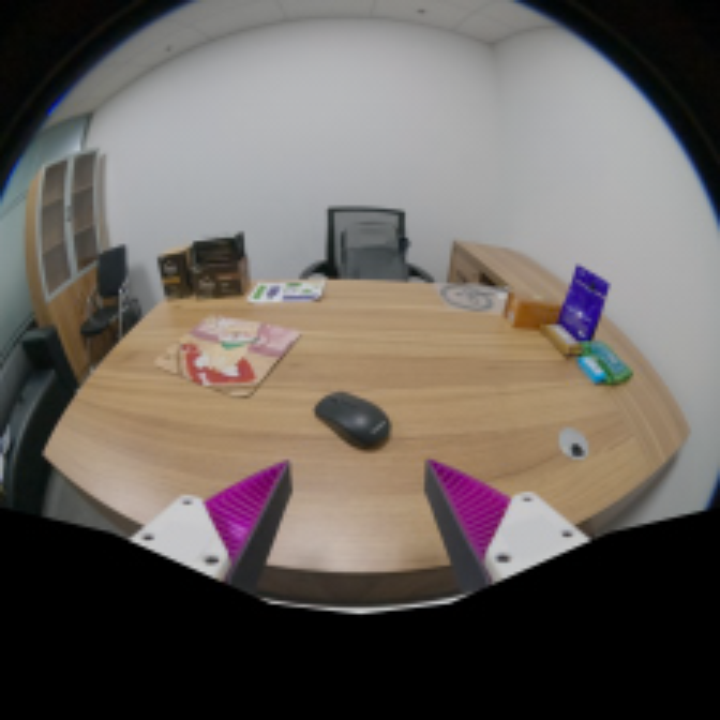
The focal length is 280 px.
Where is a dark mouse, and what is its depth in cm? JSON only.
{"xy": [361, 422], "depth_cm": 34.2}
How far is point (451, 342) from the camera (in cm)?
55.9
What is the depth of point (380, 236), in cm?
131.4
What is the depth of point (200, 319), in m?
0.598
